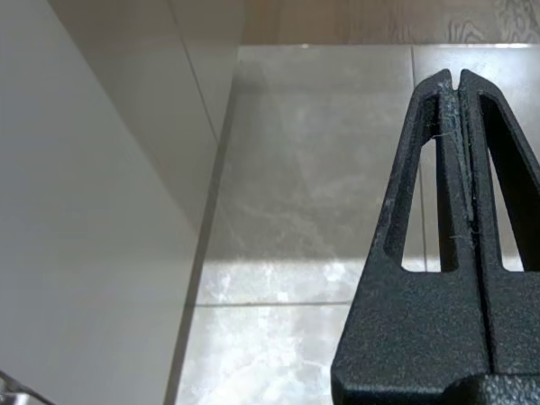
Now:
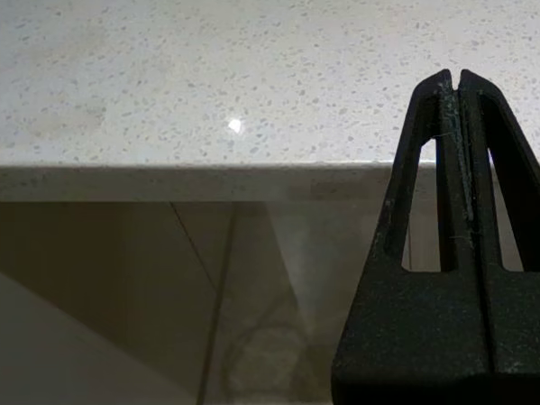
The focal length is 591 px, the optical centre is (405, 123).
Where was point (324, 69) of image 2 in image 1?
out of view
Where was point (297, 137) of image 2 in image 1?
out of view
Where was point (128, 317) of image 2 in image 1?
[125, 88]
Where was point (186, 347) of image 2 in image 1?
[186, 173]
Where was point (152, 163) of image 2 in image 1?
out of view
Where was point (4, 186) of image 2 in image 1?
out of view
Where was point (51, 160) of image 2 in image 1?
out of view
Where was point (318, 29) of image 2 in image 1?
out of view
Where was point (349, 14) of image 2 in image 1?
out of view
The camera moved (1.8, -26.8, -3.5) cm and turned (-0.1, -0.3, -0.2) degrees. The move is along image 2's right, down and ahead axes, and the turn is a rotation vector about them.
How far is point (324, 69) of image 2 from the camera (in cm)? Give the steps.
In image 1: out of view, so can't triangulate
Depth ~ 37.1 cm
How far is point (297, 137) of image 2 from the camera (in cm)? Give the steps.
In image 1: out of view, so can't triangulate
Depth ~ 33.5 cm
